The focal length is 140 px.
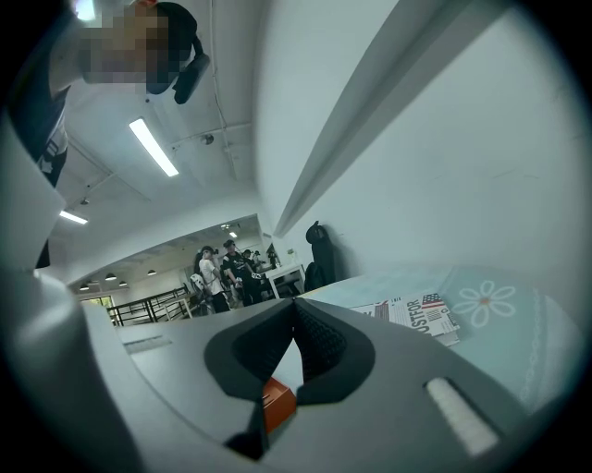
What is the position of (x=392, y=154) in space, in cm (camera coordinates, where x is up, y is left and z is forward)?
(32.0, -39.0, 45.8)

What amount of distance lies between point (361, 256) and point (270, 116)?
143.6 cm

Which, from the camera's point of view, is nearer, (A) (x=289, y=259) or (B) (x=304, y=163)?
(B) (x=304, y=163)

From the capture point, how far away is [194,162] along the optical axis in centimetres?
219.3

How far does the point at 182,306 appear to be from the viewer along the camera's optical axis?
12.223 feet

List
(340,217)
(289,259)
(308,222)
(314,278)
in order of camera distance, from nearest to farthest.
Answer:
(340,217) < (314,278) < (308,222) < (289,259)

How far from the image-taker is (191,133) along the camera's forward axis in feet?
5.22

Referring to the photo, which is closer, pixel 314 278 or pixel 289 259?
pixel 314 278

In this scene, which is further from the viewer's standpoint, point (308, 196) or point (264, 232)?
point (264, 232)

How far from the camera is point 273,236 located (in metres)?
3.19

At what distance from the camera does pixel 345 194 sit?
0.82 meters

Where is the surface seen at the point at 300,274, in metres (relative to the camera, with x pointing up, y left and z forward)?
(-0.702, -0.057, 2.278)

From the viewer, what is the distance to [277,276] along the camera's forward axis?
6.635 ft

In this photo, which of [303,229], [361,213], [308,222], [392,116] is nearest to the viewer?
[392,116]

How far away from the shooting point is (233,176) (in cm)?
318.1

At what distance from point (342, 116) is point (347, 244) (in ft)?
2.56

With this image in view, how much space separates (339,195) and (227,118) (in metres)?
2.04

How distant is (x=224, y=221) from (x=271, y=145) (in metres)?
2.30

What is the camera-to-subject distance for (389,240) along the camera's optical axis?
2.029ft

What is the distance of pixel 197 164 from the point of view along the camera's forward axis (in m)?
2.29

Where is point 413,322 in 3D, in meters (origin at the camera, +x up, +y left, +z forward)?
(-0.184, -0.237, 0.206)

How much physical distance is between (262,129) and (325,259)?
5.358 ft

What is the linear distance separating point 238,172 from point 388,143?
3.17 m
